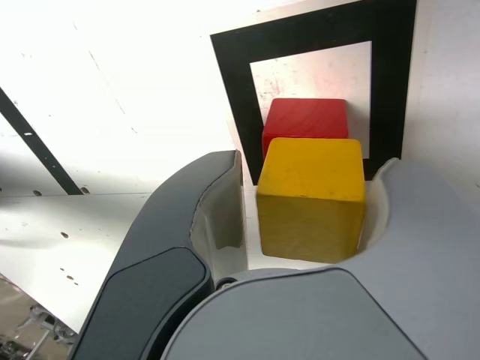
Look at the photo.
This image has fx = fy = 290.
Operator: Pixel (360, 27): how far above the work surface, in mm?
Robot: Its height is 0 millimeters.
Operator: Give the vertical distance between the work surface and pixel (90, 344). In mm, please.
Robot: Its height is 146 millimeters.
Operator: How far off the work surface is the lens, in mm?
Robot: The camera is at 160 millimeters.
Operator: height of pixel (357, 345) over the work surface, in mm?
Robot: It's 138 millimeters up.
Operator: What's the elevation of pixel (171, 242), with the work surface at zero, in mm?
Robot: Its height is 118 millimeters.
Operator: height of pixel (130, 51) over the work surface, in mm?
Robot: Its height is 0 millimeters.
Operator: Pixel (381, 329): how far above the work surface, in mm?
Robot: It's 135 millimeters up.
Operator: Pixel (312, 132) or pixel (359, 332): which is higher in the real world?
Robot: Pixel (359, 332) is higher.
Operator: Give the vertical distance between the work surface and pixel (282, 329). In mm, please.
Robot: It's 138 millimeters up.
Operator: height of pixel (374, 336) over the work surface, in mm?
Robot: It's 136 millimeters up.
